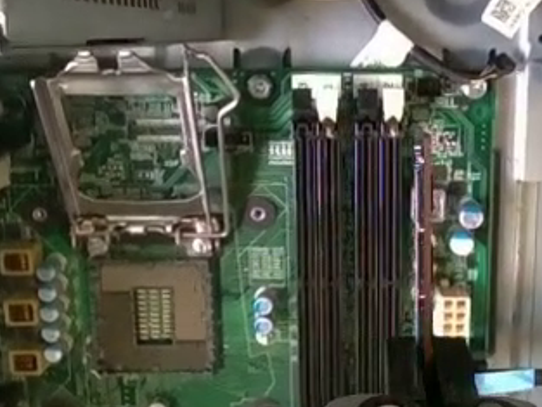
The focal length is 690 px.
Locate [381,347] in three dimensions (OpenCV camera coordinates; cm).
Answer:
(3.9, 5.0, 24.0)

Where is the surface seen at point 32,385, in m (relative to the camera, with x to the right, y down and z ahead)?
(-0.084, 0.065, 0.265)

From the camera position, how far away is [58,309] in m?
0.253

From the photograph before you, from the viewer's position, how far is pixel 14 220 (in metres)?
0.251

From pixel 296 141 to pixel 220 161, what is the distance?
26 millimetres

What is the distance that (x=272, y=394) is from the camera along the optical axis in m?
0.256

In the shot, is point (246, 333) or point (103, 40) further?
point (246, 333)

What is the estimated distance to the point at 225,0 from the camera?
234mm

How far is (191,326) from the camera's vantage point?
251 mm

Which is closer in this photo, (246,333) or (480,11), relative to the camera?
(480,11)

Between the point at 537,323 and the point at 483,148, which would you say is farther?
the point at 537,323

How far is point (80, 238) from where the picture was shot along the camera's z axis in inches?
9.70

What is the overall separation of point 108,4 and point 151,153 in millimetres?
115

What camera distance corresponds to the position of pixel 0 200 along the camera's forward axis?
24.9 centimetres

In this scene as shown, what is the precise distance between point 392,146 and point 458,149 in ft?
0.078

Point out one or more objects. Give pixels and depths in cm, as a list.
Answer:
- open CPU socket (154, 310): 25.2 cm

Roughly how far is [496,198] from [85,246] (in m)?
0.145

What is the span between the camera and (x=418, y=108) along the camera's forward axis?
0.226 meters
